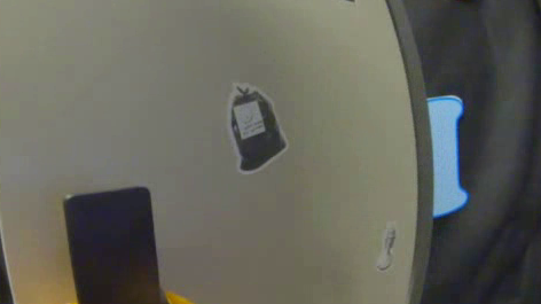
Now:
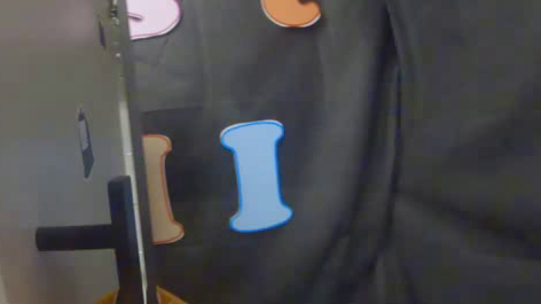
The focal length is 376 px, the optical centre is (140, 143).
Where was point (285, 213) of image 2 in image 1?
[463, 197]
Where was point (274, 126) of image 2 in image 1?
[455, 103]
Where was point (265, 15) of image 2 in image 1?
out of view
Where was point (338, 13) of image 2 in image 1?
out of view
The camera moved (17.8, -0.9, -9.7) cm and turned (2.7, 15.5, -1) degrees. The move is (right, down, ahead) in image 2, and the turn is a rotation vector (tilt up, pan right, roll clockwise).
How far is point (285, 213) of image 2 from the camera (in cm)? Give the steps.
Same point in image 1: (463, 197)
Lens distortion: too large to triangulate
Depth ≈ 85.1 cm
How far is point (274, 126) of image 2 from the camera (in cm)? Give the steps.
Same point in image 1: (455, 103)
Lens distortion: too large to triangulate
Depth ≈ 85.5 cm
